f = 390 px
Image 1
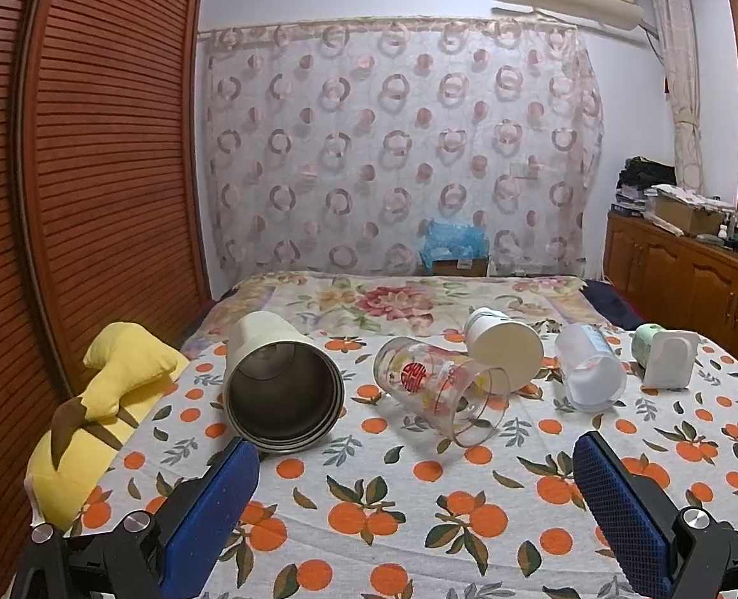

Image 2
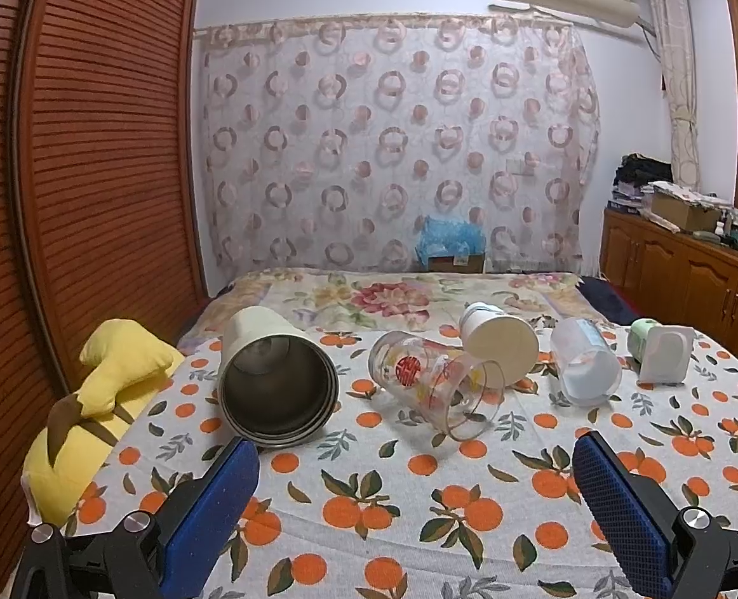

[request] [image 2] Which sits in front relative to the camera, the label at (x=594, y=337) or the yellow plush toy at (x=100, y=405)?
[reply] The label
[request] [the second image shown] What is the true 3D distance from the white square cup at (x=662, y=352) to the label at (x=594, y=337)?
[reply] 9.3 cm
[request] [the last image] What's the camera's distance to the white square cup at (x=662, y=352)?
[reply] 30.9 cm
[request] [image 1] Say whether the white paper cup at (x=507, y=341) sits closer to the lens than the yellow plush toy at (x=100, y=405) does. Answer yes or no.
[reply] Yes
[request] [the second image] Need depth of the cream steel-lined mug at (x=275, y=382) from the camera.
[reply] 33.5 cm
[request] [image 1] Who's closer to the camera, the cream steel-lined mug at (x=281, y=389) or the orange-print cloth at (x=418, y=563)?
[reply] The orange-print cloth
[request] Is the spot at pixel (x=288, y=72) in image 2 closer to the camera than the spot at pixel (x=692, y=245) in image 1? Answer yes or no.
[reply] No
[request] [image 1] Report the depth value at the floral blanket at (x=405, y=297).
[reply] 137.7 cm
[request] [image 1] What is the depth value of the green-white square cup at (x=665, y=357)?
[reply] 30.7 cm
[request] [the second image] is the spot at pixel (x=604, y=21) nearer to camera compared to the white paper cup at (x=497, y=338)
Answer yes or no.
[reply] No
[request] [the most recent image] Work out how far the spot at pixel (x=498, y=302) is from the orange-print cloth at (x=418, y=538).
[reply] 116.7 cm
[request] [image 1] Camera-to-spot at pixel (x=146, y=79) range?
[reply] 86.7 cm
